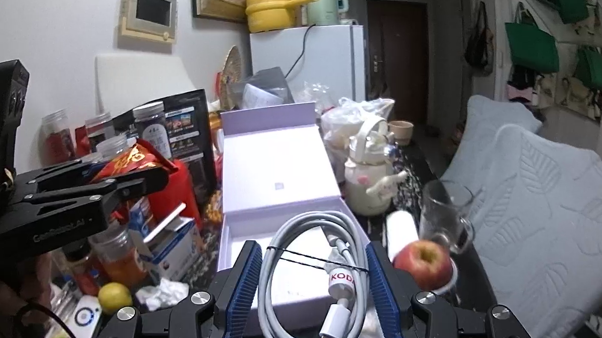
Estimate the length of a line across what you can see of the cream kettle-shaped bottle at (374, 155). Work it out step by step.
True size ≈ 19.3 cm
Edge pixels: (374, 115), (376, 214)
Size in the image = √((376 - 374)² + (214 - 115)²) = 99 px
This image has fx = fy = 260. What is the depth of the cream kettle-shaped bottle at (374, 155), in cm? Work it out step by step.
Depth = focal length · true size / size in the image = 260 · 19.3 / 99 = 50.7 cm
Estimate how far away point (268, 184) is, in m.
0.506
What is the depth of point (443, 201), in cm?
41.2
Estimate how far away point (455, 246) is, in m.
0.382
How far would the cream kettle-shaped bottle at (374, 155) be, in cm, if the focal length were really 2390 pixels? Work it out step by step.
Depth = focal length · true size / size in the image = 2390 · 19.3 / 99 = 465.9 cm
